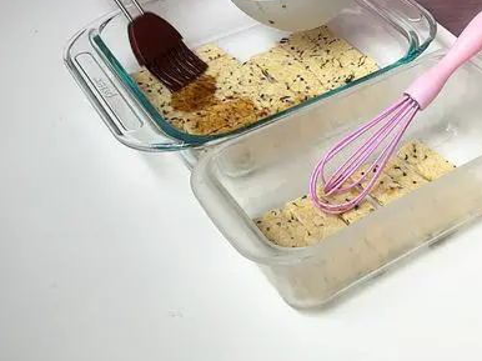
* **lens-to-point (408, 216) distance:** 76.3 centimeters
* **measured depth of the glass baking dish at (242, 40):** 95.2 centimeters
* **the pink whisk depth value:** 80.2 centimeters
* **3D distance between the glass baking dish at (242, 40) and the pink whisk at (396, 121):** 19.9 centimeters
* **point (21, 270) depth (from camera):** 79.8 centimeters
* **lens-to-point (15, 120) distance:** 90.2 centimeters
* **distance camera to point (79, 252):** 80.3 centimeters
